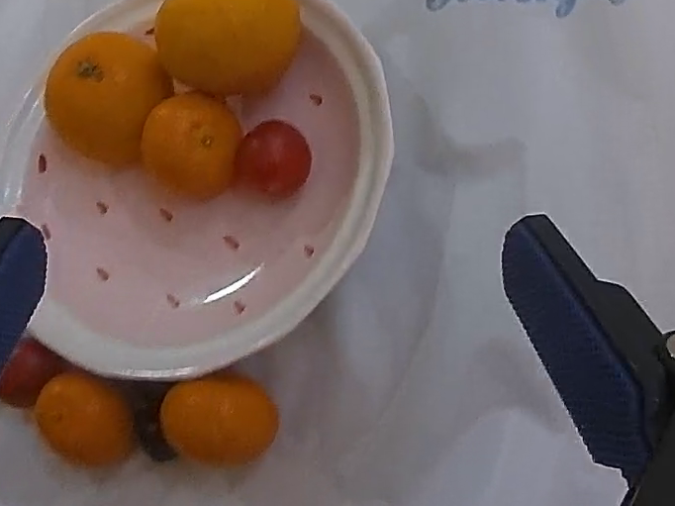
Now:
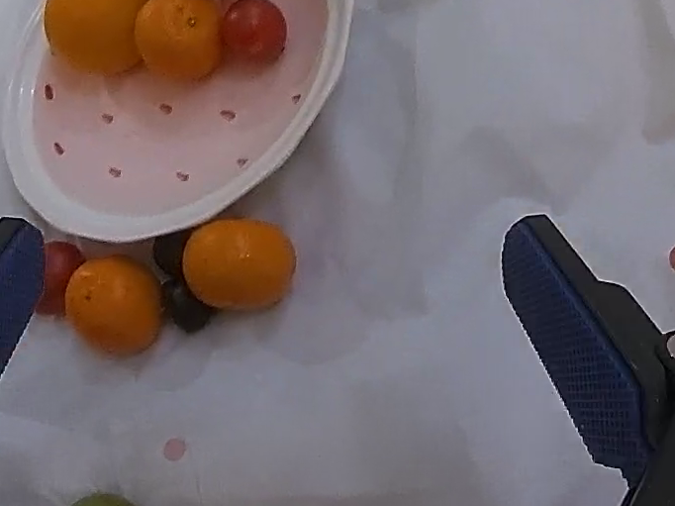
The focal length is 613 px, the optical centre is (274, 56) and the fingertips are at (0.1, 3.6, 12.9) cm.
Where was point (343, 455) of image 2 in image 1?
out of view
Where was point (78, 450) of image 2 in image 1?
out of view
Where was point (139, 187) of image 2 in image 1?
[125, 301]
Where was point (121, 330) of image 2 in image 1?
[89, 451]
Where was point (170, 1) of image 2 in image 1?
[187, 113]
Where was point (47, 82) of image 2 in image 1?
[41, 152]
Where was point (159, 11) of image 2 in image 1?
[173, 122]
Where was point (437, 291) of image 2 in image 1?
[417, 493]
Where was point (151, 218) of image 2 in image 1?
[135, 350]
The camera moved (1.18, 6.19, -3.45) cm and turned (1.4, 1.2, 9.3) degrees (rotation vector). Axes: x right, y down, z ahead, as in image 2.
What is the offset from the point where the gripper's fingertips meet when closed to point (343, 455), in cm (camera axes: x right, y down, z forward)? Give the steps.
Same point in image 1: out of view, so can't triangulate
Depth ≈ 17.7 cm
Right of the camera ≈ 2.4 cm
Down from the camera ≈ 13.7 cm
From the fingertips = (right, down, depth) - fingertips = (2.4, 13.7, 17.7) - (0.1, 3.6, 12.9) = (2.3, 10.1, 4.8) cm
Between the fingers? no
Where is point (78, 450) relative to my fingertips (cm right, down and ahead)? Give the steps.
Same point in image 1: out of view, so can't triangulate
Depth ≈ 21.8 cm
Right of the camera ≈ -8.6 cm
Down from the camera ≈ 17.3 cm
From the fingertips = (right, down, depth) - fingertips = (-8.6, 17.3, 21.8) - (0.1, 3.6, 12.9) = (-8.7, 13.7, 8.9) cm
Between the fingers? no
